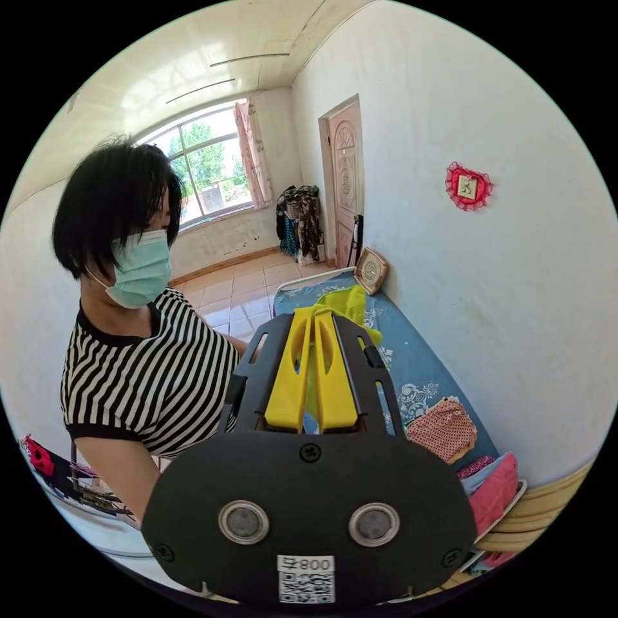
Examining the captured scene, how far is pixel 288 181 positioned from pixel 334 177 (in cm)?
109.8

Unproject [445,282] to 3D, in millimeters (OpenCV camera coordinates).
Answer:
(760, -179, 832)

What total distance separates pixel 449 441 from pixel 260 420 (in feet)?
3.36

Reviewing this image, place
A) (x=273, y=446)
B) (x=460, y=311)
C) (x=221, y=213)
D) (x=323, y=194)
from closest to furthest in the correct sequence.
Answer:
(x=273, y=446)
(x=460, y=311)
(x=323, y=194)
(x=221, y=213)

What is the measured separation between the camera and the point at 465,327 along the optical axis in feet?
2.49

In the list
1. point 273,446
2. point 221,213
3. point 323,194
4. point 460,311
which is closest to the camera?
point 273,446

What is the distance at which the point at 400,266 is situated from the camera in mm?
1178

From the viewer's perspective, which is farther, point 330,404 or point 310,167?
point 310,167

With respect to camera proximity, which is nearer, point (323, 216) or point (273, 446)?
point (273, 446)

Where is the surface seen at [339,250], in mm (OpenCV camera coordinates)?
(418, -866, 2355)

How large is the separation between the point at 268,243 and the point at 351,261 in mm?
1868

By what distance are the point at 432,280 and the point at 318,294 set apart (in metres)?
0.91

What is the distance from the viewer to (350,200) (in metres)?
1.59

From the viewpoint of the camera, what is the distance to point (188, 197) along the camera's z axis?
90.20 inches

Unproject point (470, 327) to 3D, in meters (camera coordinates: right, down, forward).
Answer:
(0.849, 0.068, 0.725)

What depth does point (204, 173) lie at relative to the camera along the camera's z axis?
211.8cm

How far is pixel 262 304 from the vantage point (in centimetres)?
227.6

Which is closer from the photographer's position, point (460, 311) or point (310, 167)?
point (460, 311)

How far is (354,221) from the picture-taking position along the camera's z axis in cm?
167.1

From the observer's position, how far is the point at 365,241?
1500 mm

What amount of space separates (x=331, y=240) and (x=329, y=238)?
40mm

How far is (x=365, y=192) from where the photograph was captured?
122.5 cm

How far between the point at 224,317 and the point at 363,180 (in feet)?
7.04
